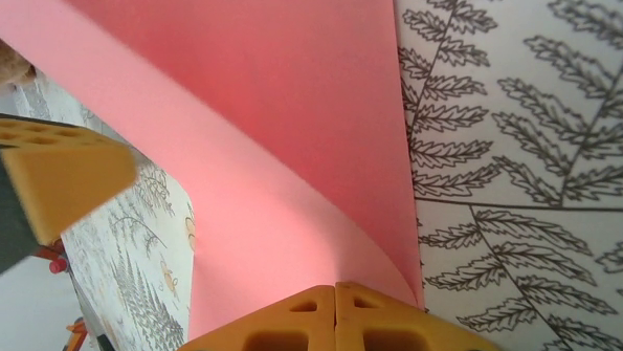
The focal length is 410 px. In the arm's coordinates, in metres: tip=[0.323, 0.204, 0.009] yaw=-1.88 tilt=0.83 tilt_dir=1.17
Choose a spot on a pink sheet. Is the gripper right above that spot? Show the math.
Pink sheet: at (225, 34)
Going straight down, the gripper lands at: (342, 301)
Offset right in the picture ≈ -0.035 m
Offset up in the picture ≈ 0.057 m
Picture right, in the arm's axes = (cos(yaw), sin(yaw)) = (cos(-1.88), sin(-1.88)) = (-0.304, -0.953)
Picture up, in the arm's axes = (-sin(yaw), cos(yaw)) = (0.953, -0.304)
Move = offset right * picture right + offset up * picture up = -0.035 * (-0.304, -0.953) + 0.057 * (0.953, -0.304) = (0.065, 0.016) m
Goal = tip + move = (0.323, 0.204) + (0.065, 0.016) = (0.388, 0.220) m
Distance to move = sqrt(0.065^2 + 0.016^2) = 0.067 m
Lined up (within 0.02 m)? 0.067 >= 0.02, so no
